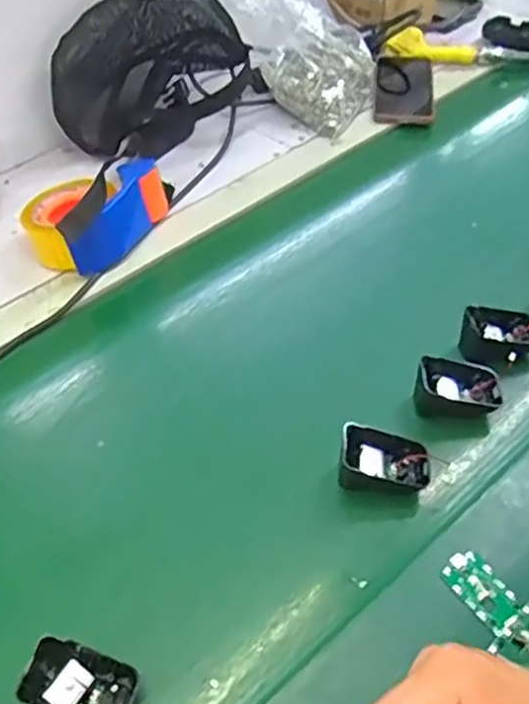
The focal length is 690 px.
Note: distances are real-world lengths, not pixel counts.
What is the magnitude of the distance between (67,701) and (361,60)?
80.9 centimetres

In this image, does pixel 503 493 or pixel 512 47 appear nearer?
pixel 503 493

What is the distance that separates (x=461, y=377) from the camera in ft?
1.972

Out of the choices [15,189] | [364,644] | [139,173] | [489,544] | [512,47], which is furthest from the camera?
[512,47]

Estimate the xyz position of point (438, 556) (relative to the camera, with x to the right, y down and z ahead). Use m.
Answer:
(0.122, 0.144, 0.498)

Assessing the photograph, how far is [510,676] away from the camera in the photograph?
0.883 feet

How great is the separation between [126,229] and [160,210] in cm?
5.9

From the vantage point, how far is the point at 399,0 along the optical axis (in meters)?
1.074

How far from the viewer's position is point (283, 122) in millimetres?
922

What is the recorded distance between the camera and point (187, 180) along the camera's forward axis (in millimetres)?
857

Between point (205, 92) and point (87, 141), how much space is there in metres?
0.176

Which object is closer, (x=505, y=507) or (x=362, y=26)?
(x=505, y=507)

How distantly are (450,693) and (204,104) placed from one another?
0.844 m

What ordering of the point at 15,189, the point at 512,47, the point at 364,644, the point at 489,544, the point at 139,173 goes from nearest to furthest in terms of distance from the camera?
the point at 364,644 < the point at 489,544 < the point at 139,173 < the point at 15,189 < the point at 512,47

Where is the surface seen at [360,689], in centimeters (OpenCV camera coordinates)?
(6.0, 21.3, 44.1)

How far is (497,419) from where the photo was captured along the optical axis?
0.592 meters

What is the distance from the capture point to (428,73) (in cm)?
102.6

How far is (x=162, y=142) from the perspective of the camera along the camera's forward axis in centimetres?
91.4

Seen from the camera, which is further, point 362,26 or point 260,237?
point 362,26

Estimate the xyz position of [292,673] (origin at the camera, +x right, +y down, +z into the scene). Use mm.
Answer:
(17, 206, 445)

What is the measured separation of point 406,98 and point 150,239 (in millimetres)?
489

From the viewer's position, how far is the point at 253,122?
938 millimetres

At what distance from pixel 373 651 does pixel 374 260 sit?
17.94 inches
